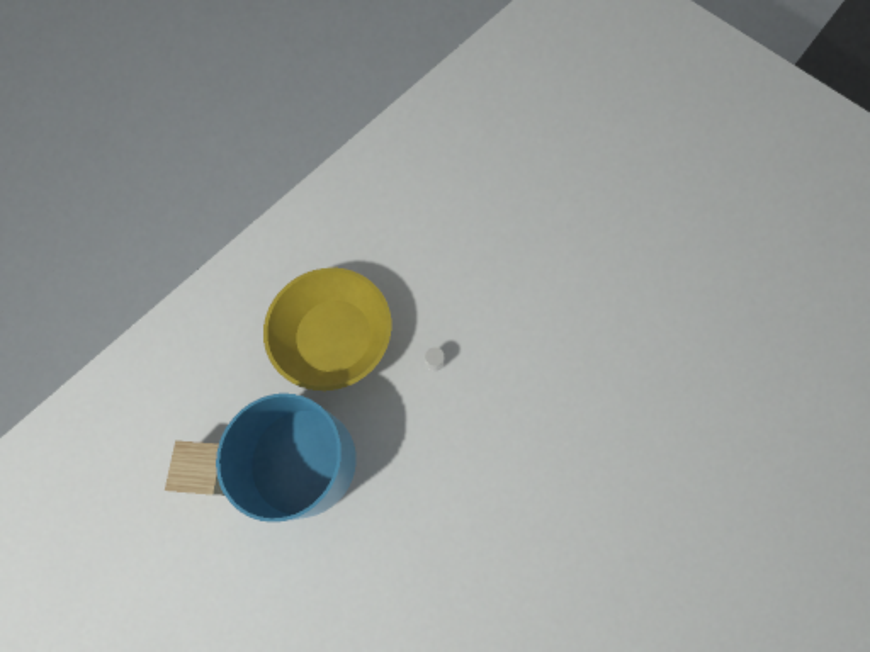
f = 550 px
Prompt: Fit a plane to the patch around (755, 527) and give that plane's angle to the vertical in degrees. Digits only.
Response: 90

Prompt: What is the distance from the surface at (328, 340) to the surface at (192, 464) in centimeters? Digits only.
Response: 15.0

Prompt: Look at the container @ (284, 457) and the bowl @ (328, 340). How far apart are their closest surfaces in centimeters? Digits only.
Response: 1.1

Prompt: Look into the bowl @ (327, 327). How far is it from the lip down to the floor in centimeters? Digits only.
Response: 2.5

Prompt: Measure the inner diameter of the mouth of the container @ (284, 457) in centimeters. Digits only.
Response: 8.8

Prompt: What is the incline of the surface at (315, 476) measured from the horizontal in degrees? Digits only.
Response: 0

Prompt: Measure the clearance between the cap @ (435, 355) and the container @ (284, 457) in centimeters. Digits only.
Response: 8.9

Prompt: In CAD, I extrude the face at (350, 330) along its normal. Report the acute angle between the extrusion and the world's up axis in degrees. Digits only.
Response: 0

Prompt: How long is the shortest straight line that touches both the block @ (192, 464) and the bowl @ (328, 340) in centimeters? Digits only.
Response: 7.0

